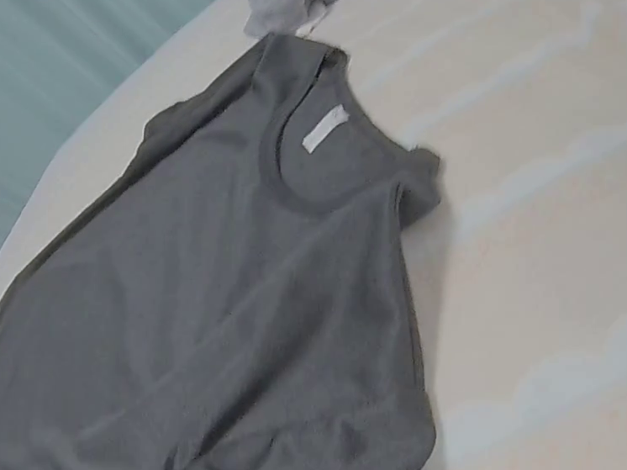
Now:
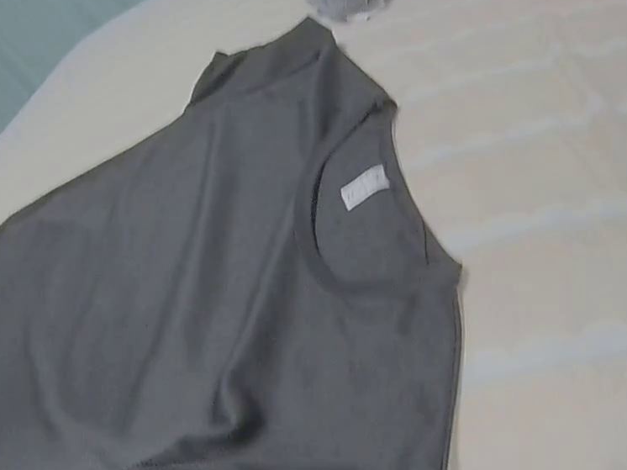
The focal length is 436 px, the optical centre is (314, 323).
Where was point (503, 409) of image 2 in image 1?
[618, 436]
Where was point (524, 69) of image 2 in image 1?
[495, 8]
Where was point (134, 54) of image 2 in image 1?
[102, 142]
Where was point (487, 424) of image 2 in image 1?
[599, 467]
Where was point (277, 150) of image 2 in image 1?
[237, 180]
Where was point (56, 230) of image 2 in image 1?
[38, 332]
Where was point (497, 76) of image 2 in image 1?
[466, 24]
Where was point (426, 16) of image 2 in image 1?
[373, 2]
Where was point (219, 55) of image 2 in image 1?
[170, 109]
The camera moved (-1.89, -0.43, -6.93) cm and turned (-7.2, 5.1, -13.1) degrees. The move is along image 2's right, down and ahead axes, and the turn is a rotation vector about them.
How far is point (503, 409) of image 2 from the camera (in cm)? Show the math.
Same point in image 1: (618, 436)
Lens distortion: too large to triangulate
Estimated depth ≈ 17.4 cm
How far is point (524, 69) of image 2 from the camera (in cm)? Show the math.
Same point in image 1: (495, 8)
Lens distortion: too large to triangulate
Estimated depth ≈ 27.6 cm
